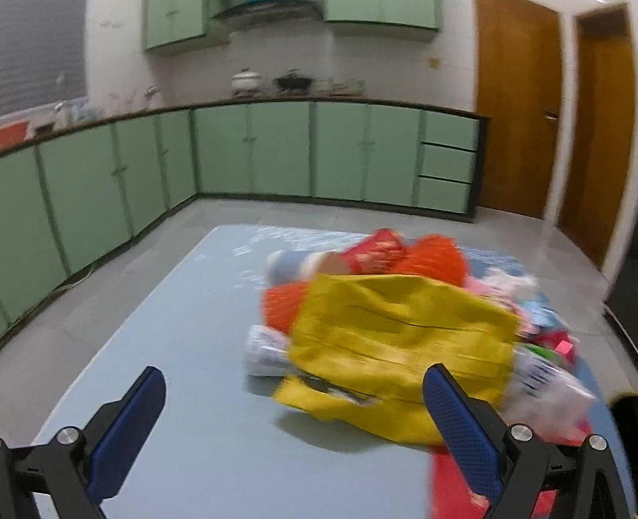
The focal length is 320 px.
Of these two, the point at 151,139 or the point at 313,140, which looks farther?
the point at 313,140

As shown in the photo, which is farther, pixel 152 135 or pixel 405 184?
pixel 405 184

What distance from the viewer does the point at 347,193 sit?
219.2 cm

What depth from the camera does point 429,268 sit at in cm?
30.9

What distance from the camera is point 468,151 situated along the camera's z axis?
6.121ft

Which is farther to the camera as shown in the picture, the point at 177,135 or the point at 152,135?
the point at 177,135

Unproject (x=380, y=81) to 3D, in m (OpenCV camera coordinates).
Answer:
(0.516, -1.428, 2.214)

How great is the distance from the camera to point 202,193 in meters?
2.39

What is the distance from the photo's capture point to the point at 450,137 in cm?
185.5

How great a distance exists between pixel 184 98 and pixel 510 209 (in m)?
3.17

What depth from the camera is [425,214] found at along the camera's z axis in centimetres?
214.0

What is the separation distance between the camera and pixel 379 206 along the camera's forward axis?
7.185 ft

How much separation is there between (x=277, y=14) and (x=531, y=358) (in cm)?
258.4

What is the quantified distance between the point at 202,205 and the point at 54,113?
1.32m

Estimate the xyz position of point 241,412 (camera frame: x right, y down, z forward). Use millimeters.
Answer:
(-63, 127, 235)

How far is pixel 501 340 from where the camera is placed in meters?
0.21

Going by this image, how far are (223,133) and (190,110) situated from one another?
13.57 inches

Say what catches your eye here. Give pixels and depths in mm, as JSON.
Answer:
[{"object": "blue-covered table", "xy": [202, 441], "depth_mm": 205}, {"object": "crumpled yellow bag", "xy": [398, 349], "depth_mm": 234}]
